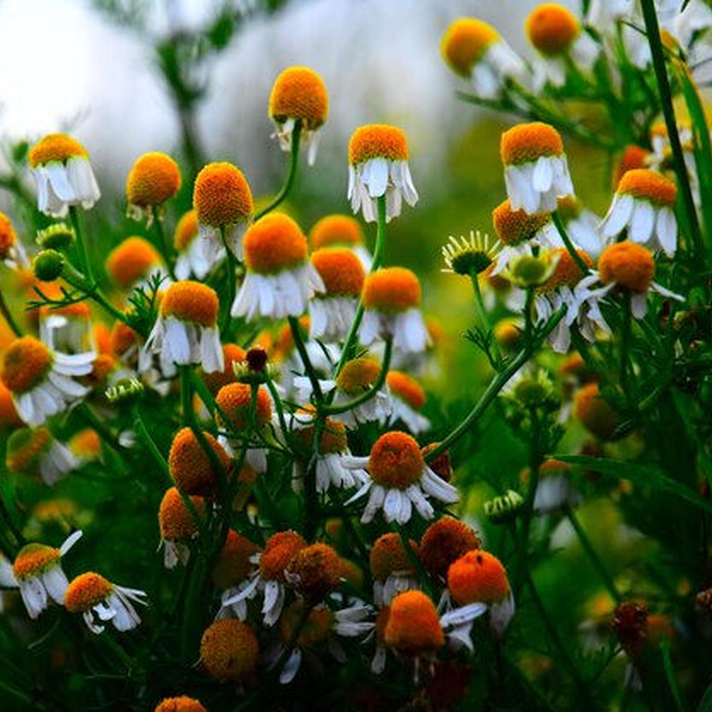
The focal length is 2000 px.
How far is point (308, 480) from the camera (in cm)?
31.0
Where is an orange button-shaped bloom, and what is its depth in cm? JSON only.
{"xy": [229, 651], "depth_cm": 30.1}
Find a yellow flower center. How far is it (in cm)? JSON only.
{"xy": [378, 144], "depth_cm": 31.9}
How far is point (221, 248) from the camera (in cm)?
32.4
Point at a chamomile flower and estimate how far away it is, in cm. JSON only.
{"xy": [400, 480], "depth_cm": 29.8}
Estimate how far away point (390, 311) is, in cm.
29.9
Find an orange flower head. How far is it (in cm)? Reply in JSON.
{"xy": [195, 463], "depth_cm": 30.1}
